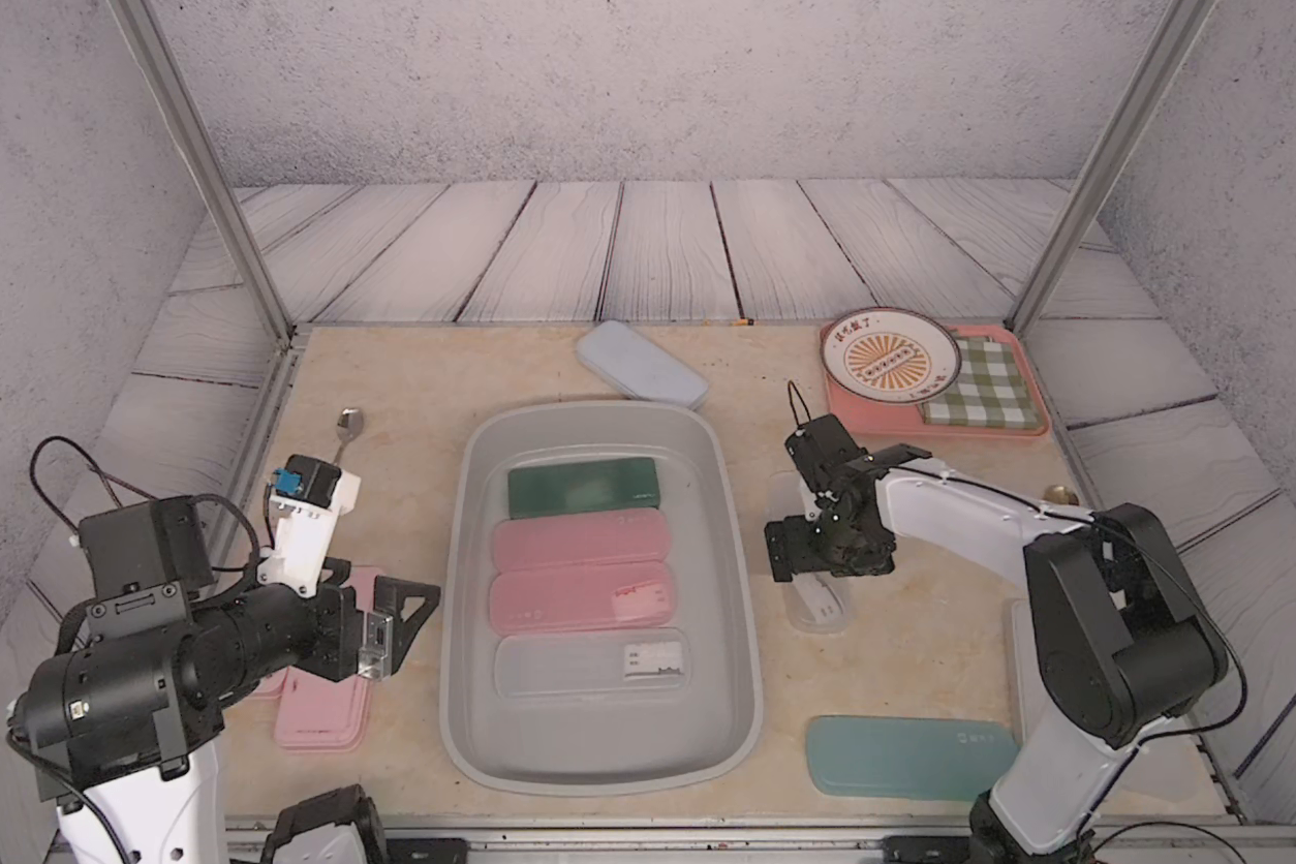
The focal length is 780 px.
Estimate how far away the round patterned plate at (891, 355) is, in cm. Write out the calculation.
True size ≈ 20.6 cm
Opposite edges: (819, 355), (963, 355)
Apparent size = 963 − 819 = 144 px
Distance from the camera = focal length × true size ÷ apparent size = 780 × 20.6 ÷ 144 = 111.6 cm
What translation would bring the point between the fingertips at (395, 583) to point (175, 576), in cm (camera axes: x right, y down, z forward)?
-8.3, -4.8, -17.1
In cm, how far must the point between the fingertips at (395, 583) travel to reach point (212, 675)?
21.6
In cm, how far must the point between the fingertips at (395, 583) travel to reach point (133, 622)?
21.7
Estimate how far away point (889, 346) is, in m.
1.18
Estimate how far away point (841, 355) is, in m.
1.18
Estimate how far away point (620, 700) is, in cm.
84.9
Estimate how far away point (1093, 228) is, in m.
1.09
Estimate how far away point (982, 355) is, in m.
1.18
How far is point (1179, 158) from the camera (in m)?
0.93
